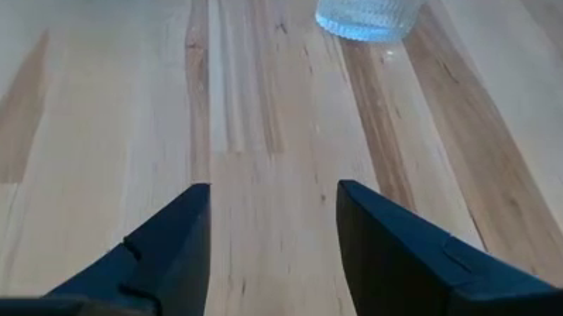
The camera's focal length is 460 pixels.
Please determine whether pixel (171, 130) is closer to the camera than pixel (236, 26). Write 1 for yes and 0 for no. 1
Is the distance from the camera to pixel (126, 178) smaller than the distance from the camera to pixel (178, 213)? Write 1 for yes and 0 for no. 0
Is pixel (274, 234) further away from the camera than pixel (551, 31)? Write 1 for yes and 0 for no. 0
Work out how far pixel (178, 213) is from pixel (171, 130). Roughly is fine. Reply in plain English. It comes to 17 centimeters.
